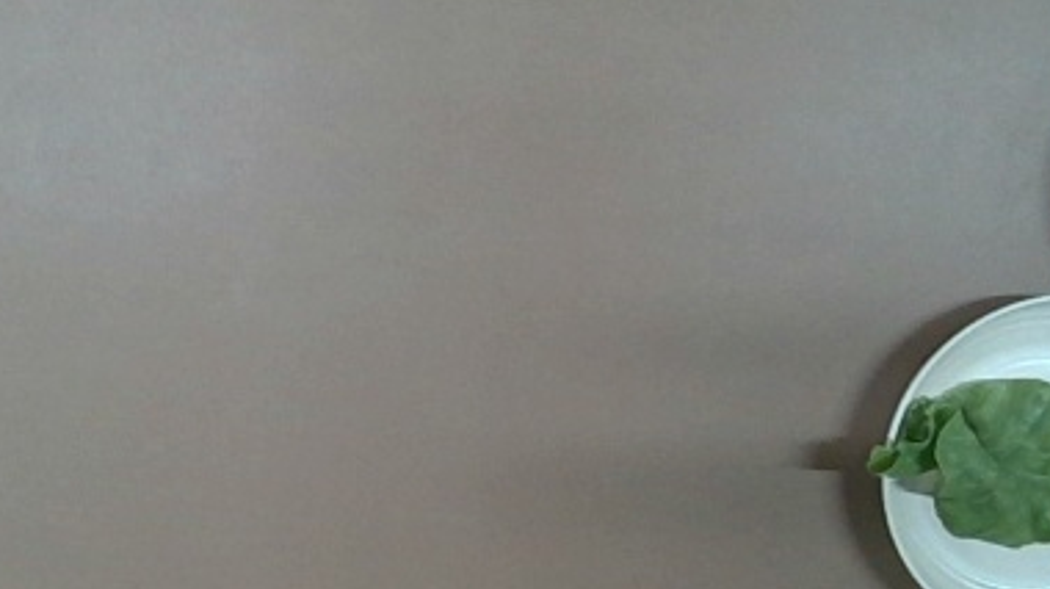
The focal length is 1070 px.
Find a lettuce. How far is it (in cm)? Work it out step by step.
Location: (998, 460)
Edges: (947, 531), (1044, 379)
Size in the image = sqrt((1044 - 947)**2 + (531 - 379)**2) = 180 px
Real size ~ 10.0 cm
Depth = focal length * real size / size in the image = 1070 * 10.0 / 180 = 59.4 cm
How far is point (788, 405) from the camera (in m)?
0.613
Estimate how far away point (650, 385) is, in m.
0.614
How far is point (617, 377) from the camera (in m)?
0.614
